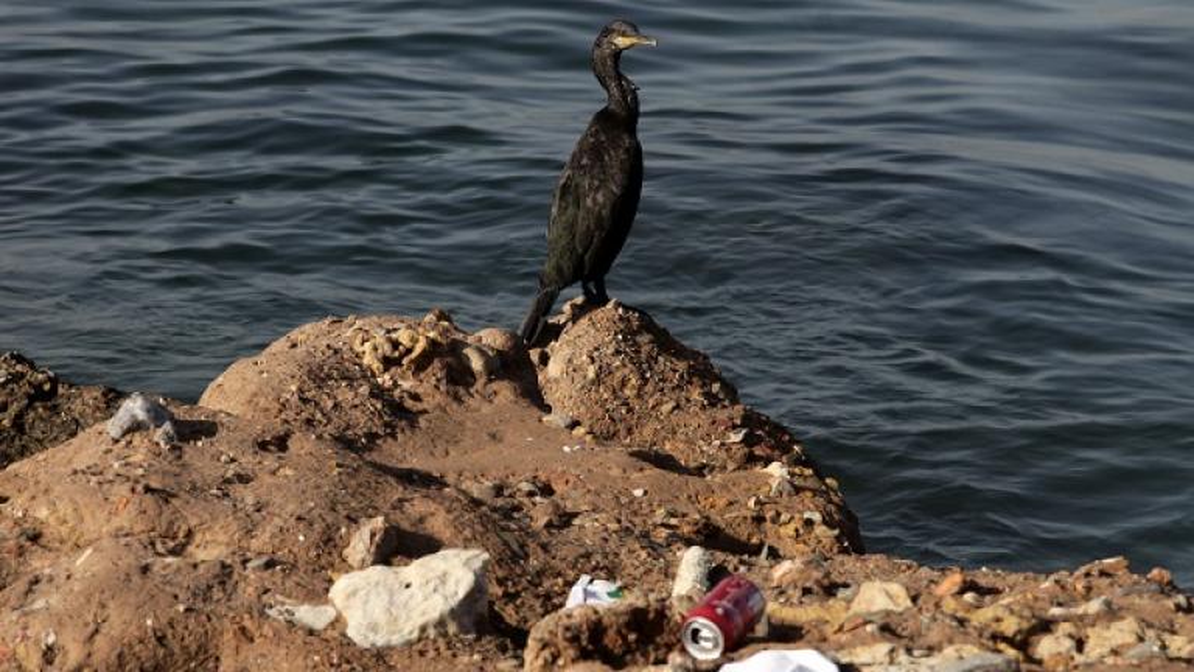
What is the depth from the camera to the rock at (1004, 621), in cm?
797.5
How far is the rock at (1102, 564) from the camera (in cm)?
947.7
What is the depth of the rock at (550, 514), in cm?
1000.0
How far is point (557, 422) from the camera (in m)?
11.586
